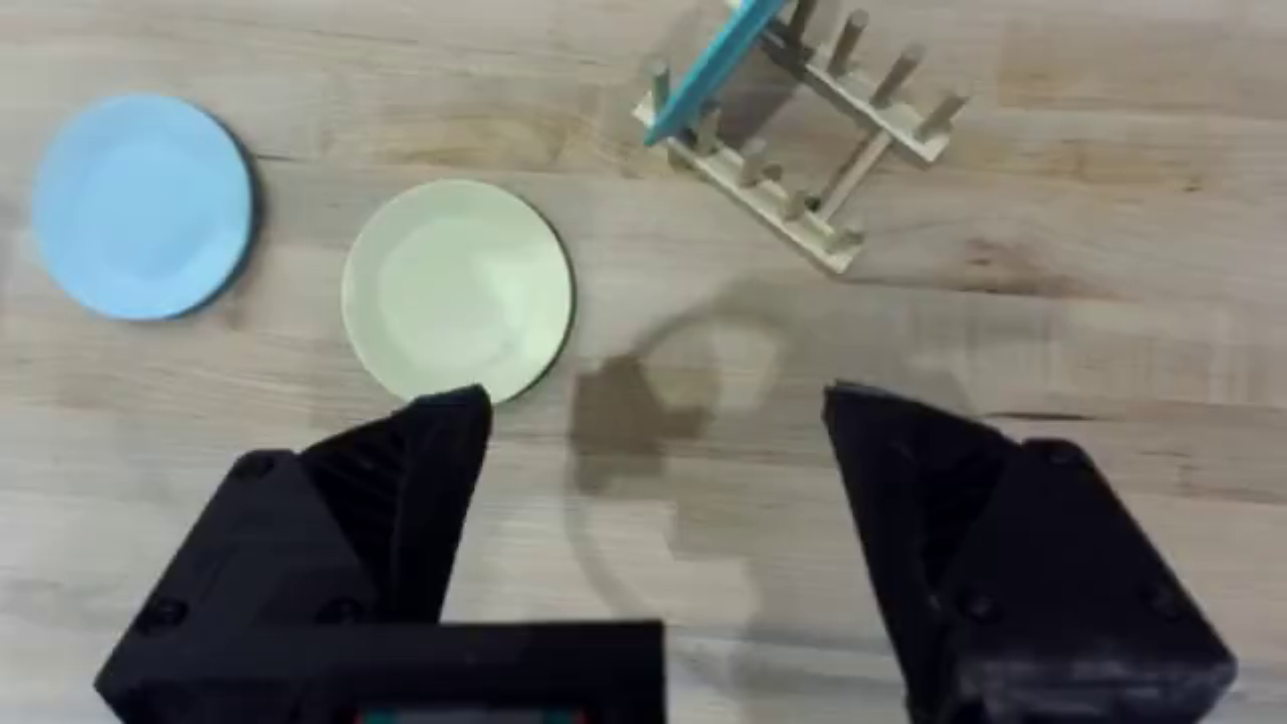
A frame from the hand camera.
Estimate the light blue plate at (145,204)'s real width, not how big it looks in the image. In inches, please. A rough figure will do. Digits only.
=> 5
What's the camera's distance to the light blue plate at (145,204), in inches? A rough figure will do. Digits only.
=> 15
